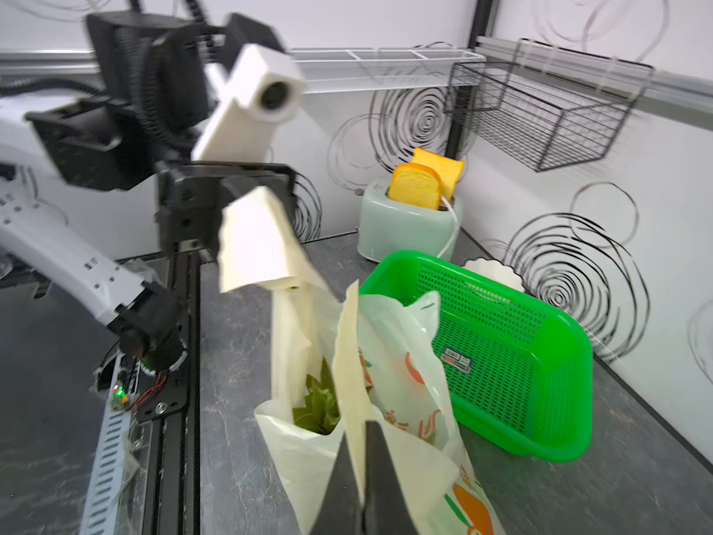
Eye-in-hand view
Question: Tell me the distance between the camera and point (556, 93).
Answer: 542 mm.

Question: Tell me the distance between the camera and point (24, 211).
Answer: 364 mm.

Question: Tell me the distance between the camera and point (362, 30).
Answer: 612 mm.

